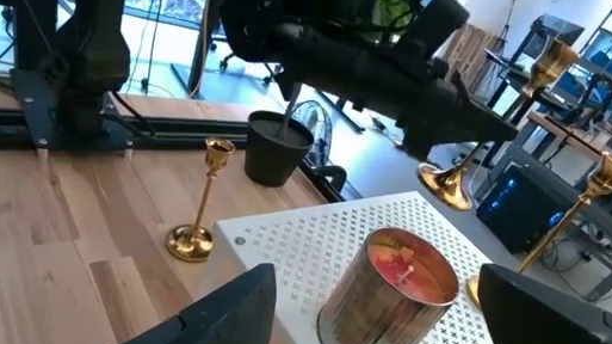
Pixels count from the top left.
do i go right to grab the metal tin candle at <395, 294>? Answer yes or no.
Yes
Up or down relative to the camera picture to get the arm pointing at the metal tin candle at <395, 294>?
Down
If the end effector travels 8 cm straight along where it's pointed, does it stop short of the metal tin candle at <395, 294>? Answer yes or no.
Yes
